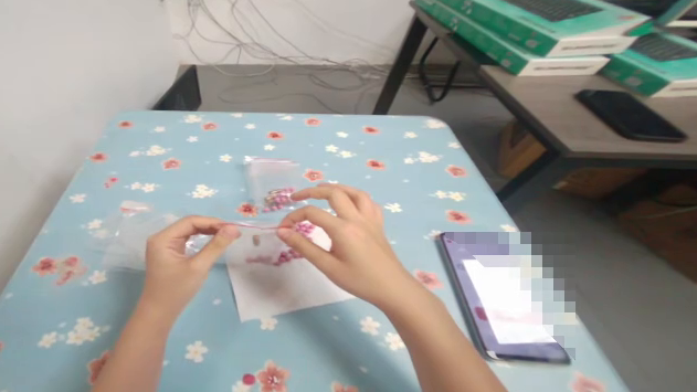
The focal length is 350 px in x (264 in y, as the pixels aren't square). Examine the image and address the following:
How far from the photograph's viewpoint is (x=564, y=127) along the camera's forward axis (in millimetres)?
598

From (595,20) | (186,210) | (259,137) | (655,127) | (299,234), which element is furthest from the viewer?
(595,20)

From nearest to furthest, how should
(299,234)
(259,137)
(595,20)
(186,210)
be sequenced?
(299,234) → (186,210) → (259,137) → (595,20)

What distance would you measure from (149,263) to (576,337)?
1.344 ft

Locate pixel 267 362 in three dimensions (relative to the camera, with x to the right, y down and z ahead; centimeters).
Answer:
(-7.9, 20.4, 36.0)

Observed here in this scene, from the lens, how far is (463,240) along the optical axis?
49.7cm

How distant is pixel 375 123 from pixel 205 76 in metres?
1.516

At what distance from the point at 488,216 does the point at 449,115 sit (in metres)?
1.464

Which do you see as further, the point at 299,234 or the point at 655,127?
the point at 655,127

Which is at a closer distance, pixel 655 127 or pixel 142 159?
pixel 142 159

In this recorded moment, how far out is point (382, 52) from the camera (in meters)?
2.117

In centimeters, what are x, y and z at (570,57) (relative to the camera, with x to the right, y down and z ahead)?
(37.5, -32.8, 70.2)

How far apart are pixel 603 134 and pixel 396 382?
507 mm

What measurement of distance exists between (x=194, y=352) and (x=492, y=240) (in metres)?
0.377

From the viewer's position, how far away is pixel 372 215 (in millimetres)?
337

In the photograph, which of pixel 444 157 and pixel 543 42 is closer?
pixel 444 157

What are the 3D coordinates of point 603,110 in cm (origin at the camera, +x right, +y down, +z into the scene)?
(37.9, -18.5, 65.4)

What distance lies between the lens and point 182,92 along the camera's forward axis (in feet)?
4.023

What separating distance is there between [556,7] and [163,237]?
0.868 m

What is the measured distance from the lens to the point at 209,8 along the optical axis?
152.2cm

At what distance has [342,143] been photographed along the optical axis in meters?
0.591

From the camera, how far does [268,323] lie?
0.380 m

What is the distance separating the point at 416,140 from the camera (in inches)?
24.81
